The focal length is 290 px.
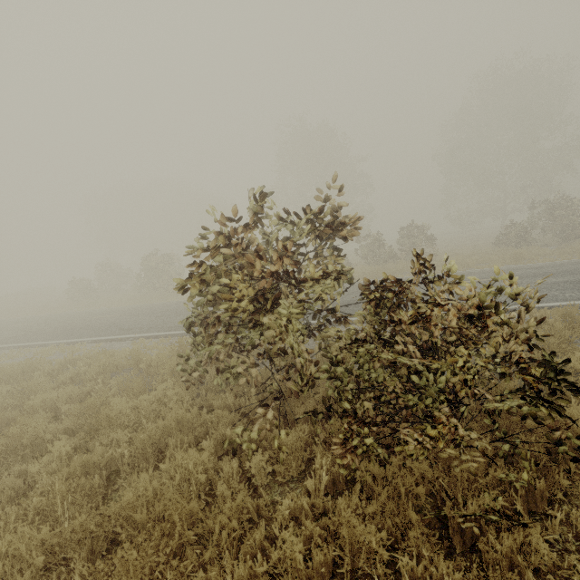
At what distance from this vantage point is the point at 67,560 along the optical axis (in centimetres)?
291

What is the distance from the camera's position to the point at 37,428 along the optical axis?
4.91 metres

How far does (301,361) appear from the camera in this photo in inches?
126

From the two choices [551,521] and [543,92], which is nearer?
[551,521]

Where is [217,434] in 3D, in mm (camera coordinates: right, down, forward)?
(-1086, 2151, 4316)

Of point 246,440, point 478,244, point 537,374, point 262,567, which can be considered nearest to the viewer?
point 262,567

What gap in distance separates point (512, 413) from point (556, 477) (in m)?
0.74

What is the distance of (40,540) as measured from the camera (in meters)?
2.81

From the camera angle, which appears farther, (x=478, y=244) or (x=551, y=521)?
(x=478, y=244)

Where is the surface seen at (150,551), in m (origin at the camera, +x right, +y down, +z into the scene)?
(-1.19, 2.24, 2.48)

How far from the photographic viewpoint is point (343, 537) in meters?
2.67

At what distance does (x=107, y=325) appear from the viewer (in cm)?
1310

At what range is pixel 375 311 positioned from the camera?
11.0 feet

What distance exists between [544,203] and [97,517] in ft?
92.7

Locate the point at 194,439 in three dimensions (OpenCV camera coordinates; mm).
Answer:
(-1574, 2469, 4773)

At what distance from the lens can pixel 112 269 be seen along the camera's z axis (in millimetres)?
28734

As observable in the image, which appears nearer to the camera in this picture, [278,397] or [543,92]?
[278,397]

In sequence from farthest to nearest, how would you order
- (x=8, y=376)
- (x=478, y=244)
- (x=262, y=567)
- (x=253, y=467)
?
(x=478, y=244) → (x=8, y=376) → (x=253, y=467) → (x=262, y=567)

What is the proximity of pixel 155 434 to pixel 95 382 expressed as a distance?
3.92 m

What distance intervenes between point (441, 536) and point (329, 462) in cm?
122

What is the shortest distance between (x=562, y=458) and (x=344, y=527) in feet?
7.40

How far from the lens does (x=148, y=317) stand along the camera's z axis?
13.5m
